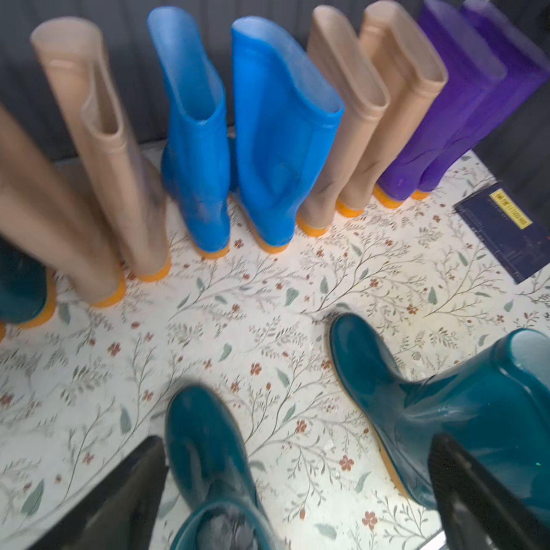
the blue boot seen at (195,168) up/down offset (gripper frame) (millimeters) ... 35 up
the blue boot seen at (195,168) L-R distance from jaws (millimeters) ... 102 to the left
lateral correction for the glossy dark teal rubber boot seen at (513,404) ... right
depth of the blue boot seen at (195,168) (millimeters) ... 319
